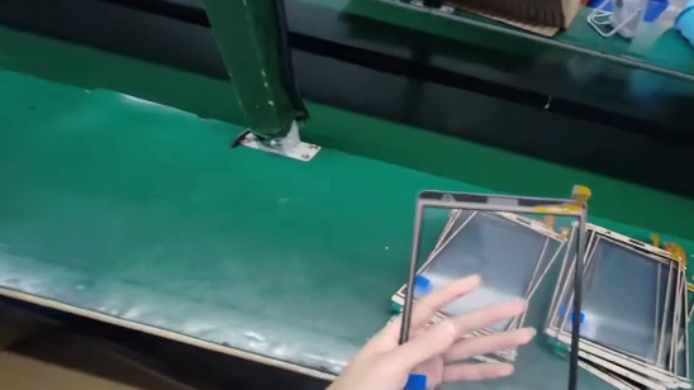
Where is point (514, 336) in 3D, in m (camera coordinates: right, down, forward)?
(0.113, 0.127, 0.250)

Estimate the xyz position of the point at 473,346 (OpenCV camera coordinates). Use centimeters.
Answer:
(8.6, 13.7, 25.8)

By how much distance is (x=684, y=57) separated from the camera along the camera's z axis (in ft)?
2.839

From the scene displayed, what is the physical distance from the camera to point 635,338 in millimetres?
353

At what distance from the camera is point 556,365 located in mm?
346

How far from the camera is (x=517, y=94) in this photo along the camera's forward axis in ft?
2.334

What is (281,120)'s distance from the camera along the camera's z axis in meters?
0.508

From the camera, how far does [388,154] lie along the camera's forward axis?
590 millimetres

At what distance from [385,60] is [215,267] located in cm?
57.2

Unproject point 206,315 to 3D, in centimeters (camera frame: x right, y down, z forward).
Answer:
(-12.3, 14.9, 41.3)

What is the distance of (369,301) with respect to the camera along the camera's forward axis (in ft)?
1.364

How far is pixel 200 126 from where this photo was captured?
611 mm

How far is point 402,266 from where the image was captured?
17.64 inches
